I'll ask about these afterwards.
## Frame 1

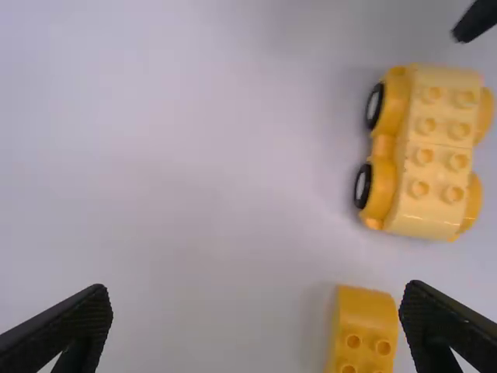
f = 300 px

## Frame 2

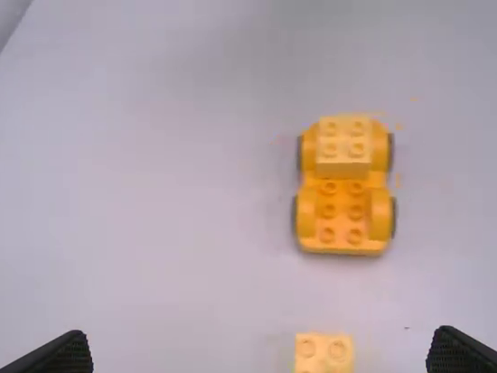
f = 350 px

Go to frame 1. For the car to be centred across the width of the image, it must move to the left.
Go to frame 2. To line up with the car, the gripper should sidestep right.
